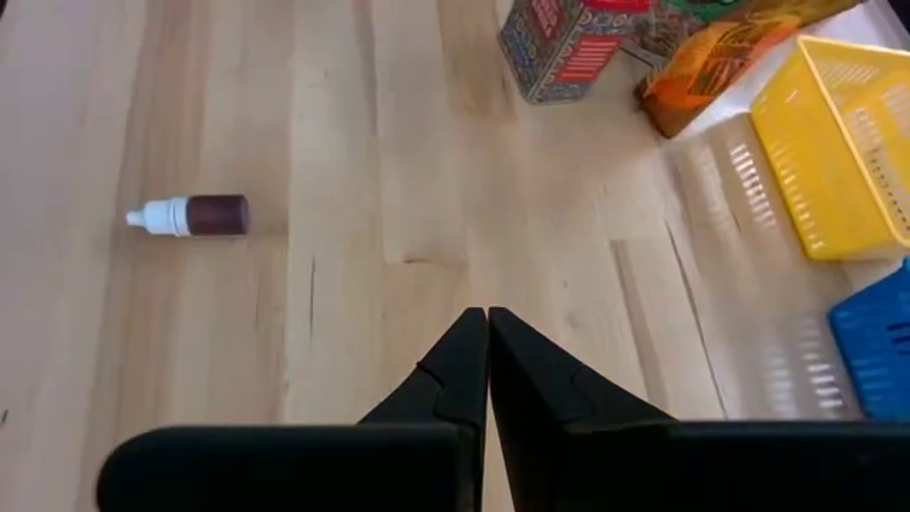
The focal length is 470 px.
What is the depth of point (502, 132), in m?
0.28
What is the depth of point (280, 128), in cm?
24.6
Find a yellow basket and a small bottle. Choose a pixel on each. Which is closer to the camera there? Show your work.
Yellow basket: at (816, 115), depth ≈ 28.7 cm
Small bottle: at (201, 215), depth ≈ 20.0 cm
Depths: 20.0 < 28.7
Answer: small bottle
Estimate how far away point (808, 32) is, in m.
0.41
